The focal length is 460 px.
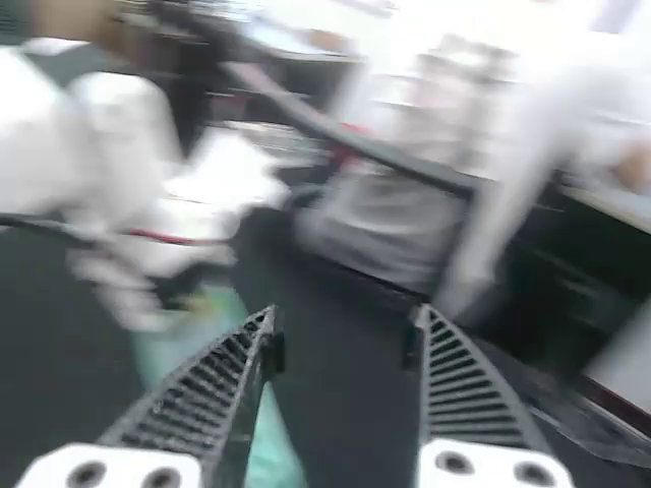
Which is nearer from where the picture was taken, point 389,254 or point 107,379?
point 107,379

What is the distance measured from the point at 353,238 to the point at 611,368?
1.247 m

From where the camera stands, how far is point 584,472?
17.07 inches

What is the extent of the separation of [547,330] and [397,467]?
1.294 m

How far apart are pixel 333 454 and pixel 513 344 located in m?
1.342

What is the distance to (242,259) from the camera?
57.6 centimetres

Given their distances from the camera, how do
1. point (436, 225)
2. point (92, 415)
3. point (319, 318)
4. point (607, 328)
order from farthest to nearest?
point (607, 328)
point (436, 225)
point (319, 318)
point (92, 415)

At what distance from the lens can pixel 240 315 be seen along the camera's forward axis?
0.494 meters

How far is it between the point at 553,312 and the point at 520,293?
0.394 feet

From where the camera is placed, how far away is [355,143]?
1.974ft

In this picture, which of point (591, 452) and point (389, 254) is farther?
point (389, 254)

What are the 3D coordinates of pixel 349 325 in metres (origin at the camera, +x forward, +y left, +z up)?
(0.523, -0.034, -0.100)

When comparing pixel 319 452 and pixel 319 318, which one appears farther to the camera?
pixel 319 318

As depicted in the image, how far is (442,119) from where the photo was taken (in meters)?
0.717

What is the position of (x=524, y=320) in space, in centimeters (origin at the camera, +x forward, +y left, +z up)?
(150.4, -66.6, -26.9)

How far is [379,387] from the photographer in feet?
1.508

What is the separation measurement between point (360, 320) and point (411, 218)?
235 mm

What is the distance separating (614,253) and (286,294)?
1.148m

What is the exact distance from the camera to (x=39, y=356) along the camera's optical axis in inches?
15.68

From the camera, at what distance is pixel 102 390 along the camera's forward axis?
38.7 centimetres

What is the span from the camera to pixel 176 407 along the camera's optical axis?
9.1cm

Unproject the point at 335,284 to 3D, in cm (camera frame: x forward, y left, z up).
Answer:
(58.0, -2.0, -5.8)

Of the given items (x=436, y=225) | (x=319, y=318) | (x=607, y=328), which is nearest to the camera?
(x=319, y=318)
